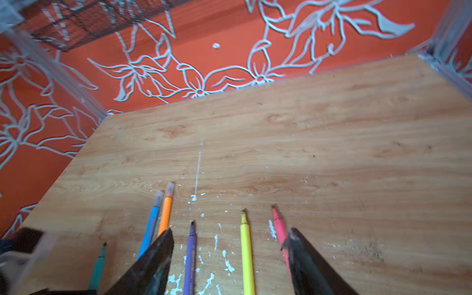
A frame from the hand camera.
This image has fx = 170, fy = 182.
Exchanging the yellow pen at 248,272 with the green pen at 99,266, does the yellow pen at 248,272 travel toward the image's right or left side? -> left
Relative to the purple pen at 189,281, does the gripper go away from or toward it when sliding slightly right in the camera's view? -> away from
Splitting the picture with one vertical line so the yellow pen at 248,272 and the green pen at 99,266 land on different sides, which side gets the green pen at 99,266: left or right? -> left
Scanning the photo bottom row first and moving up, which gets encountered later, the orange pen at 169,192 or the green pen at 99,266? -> the orange pen
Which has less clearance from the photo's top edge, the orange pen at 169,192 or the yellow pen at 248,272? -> the orange pen
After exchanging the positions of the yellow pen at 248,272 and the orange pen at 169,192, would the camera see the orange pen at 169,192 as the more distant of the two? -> no
